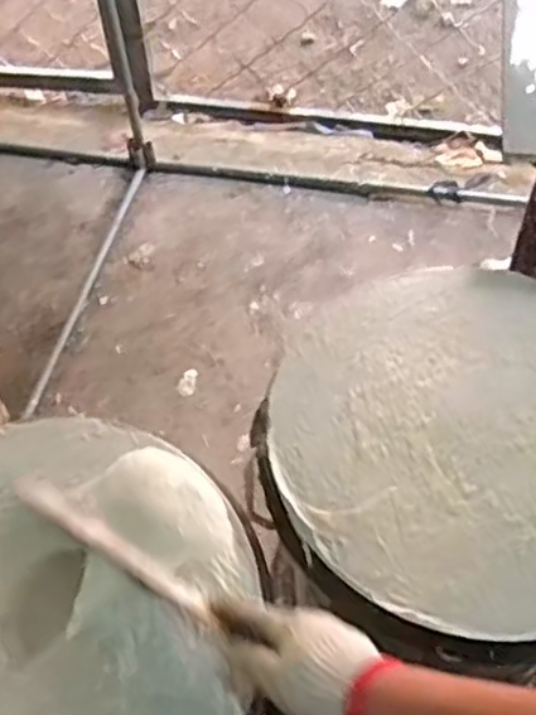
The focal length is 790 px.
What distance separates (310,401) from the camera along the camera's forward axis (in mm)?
773

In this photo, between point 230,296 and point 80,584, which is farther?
point 230,296

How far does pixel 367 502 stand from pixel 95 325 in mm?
1300

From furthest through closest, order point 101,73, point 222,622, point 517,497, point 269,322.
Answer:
point 101,73
point 269,322
point 517,497
point 222,622

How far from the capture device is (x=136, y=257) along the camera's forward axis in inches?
79.54

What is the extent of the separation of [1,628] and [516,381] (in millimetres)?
515

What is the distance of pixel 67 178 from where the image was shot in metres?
2.166

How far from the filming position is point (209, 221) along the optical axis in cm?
205.9

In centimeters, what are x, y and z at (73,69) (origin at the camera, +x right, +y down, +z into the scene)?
(-64.9, -96.3, 262.4)

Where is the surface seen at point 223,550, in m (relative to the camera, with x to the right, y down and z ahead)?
(-0.038, 0.166, 0.689)

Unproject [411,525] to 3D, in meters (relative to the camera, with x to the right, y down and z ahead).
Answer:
(0.126, 0.147, 0.697)

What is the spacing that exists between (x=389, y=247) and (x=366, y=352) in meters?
1.236

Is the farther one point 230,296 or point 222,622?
point 230,296

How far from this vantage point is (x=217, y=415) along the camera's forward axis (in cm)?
171.8

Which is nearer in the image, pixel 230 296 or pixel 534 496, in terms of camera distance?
pixel 534 496

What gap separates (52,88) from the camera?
2.629 metres

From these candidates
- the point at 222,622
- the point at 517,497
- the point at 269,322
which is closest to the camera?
the point at 222,622

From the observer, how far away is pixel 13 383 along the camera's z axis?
5.954ft

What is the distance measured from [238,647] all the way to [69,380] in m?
1.268

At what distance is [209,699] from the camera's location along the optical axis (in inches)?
24.78

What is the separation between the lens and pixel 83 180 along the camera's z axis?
2.163 metres

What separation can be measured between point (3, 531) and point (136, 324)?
48.34 inches

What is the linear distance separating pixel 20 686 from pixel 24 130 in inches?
80.36
